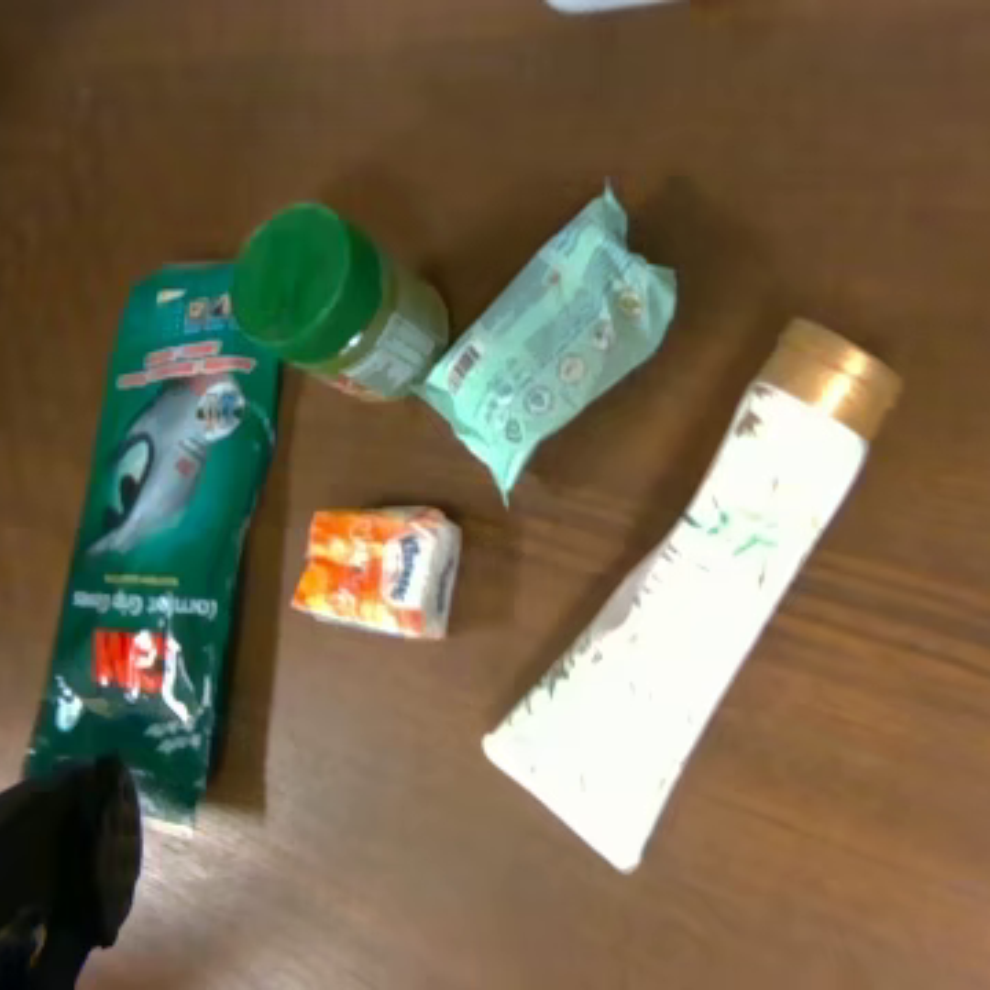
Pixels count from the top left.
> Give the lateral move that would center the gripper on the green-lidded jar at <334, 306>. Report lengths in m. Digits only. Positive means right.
-0.092
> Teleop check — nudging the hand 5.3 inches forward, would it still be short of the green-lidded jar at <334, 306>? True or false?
true
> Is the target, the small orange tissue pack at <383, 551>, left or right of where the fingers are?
left
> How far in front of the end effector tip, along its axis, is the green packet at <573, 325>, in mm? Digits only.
303
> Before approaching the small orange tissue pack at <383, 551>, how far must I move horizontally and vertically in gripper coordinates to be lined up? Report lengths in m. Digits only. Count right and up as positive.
(-0.077, -0.120)
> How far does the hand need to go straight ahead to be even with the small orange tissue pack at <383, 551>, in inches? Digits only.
11.1
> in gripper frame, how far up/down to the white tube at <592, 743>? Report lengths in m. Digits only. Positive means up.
-0.158
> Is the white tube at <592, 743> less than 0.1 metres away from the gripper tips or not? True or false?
false
